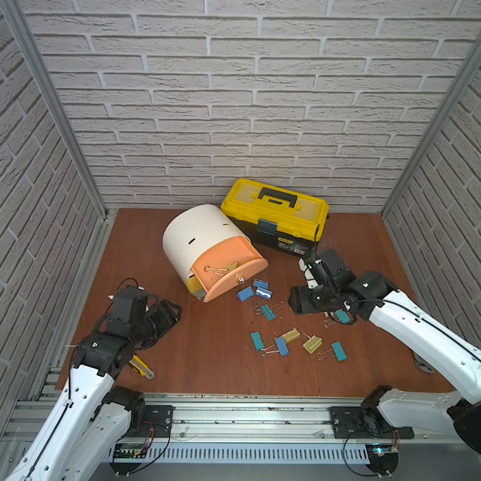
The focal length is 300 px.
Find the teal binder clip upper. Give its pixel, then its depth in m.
(268, 312), 0.942 m
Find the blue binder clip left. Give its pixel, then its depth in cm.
(247, 292), 98.2 cm
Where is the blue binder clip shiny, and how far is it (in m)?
(265, 293), 0.980 m
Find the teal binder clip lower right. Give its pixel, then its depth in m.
(336, 350), 0.870 m
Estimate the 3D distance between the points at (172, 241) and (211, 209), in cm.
15.9
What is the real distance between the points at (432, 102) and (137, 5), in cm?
89.0
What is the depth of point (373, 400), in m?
0.663
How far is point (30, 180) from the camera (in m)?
0.815
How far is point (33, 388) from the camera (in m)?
0.848
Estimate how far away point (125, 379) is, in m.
0.827
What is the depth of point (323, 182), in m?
1.159
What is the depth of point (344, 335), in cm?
91.5
